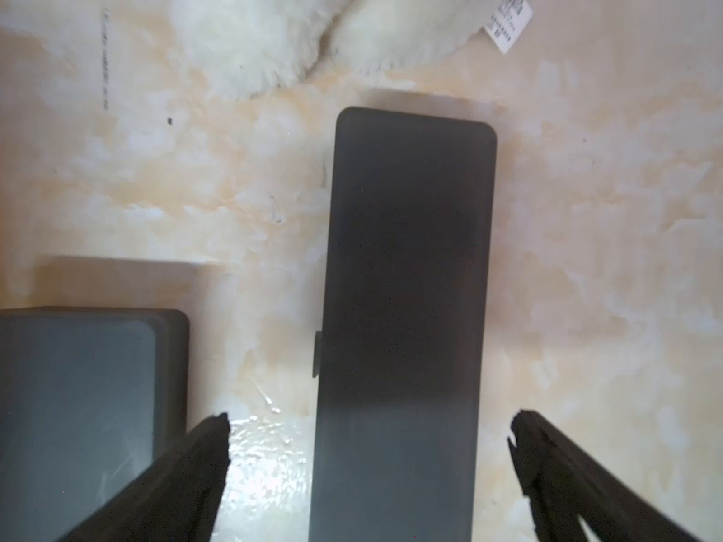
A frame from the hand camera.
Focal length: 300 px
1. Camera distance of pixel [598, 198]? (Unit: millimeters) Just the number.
157
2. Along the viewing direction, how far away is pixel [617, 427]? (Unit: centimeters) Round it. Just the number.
16
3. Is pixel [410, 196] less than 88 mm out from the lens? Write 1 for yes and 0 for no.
0
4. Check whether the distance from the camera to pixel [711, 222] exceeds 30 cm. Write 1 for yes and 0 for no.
0
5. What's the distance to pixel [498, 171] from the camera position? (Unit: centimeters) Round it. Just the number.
15
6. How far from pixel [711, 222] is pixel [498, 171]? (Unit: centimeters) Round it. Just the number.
12
